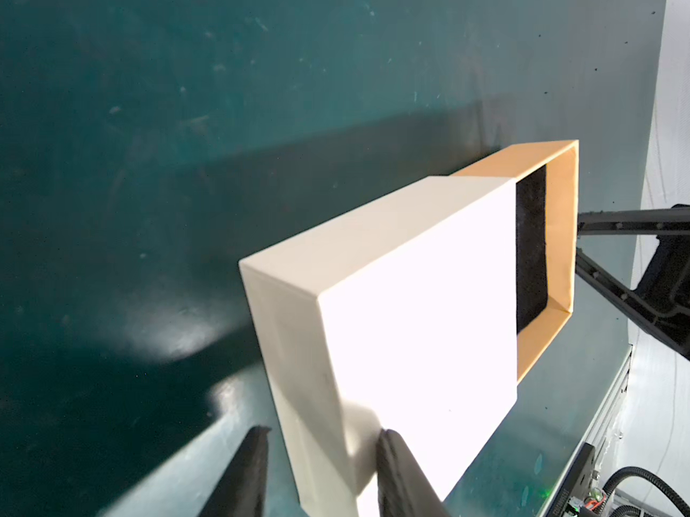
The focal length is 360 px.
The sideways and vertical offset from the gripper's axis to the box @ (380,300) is 0.013 m to the right and 0.039 m up.
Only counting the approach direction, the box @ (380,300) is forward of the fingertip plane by 0.009 m.
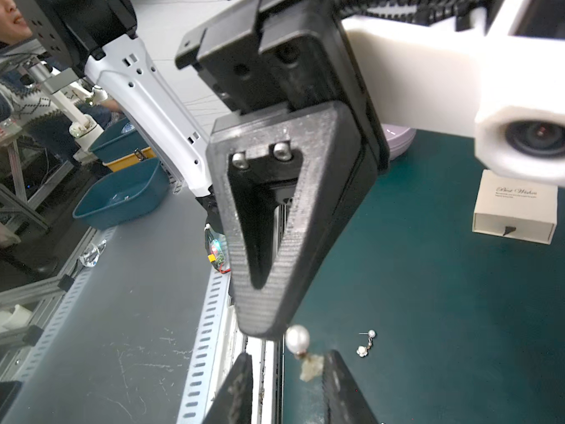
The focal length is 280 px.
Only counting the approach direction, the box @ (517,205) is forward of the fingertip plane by 0.257 m.
